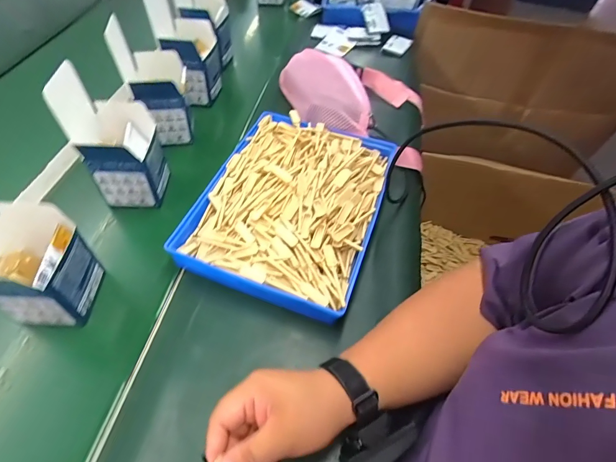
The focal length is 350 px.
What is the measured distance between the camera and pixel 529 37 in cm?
82.7

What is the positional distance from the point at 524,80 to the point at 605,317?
2.883 ft

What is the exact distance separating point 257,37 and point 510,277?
96.2 cm

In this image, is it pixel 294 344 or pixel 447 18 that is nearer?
pixel 294 344

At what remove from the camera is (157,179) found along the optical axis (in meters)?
0.483

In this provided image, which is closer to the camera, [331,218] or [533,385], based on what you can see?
[533,385]

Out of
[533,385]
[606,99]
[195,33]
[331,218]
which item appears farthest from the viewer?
[606,99]

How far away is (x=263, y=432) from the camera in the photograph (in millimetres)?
274

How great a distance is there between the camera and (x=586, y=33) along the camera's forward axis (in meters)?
0.810

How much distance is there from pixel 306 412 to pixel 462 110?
0.992 m

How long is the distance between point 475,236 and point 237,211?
2.938 ft

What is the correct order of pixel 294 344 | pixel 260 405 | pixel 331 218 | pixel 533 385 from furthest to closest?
pixel 331 218 → pixel 294 344 → pixel 260 405 → pixel 533 385

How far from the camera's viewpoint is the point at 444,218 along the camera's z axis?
3.574 feet

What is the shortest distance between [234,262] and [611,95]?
39.87 inches

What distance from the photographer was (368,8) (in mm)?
859

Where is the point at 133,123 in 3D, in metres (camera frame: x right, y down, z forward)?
(-0.252, -0.153, 0.483)

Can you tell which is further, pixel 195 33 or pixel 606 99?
pixel 606 99

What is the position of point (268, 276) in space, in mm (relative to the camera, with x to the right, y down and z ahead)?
(-49, 54, 410)

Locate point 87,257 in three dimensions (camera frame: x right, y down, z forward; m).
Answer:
(-0.263, 0.032, 0.390)

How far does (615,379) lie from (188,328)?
354 millimetres

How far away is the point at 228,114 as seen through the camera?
2.645 ft

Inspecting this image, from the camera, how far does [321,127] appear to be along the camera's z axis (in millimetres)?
577

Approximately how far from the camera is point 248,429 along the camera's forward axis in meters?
0.298
